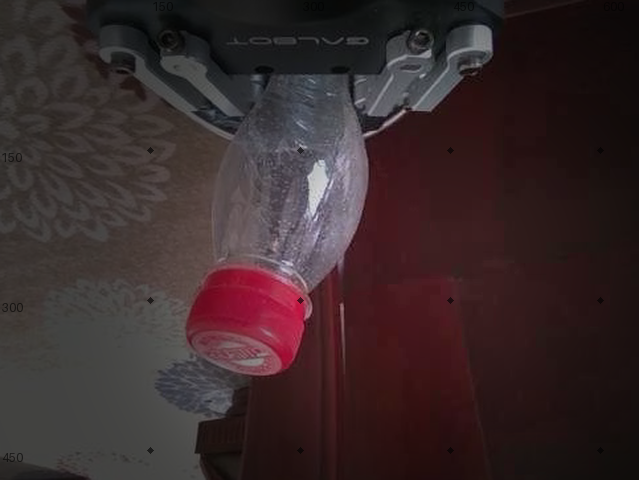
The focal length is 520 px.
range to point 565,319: 736 mm
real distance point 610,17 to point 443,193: 286 mm
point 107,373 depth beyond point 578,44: 754 mm
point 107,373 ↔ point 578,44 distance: 1235 mm
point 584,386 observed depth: 676 mm
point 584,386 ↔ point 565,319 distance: 102 mm
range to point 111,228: 901 mm
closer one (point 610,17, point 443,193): Point 610,17
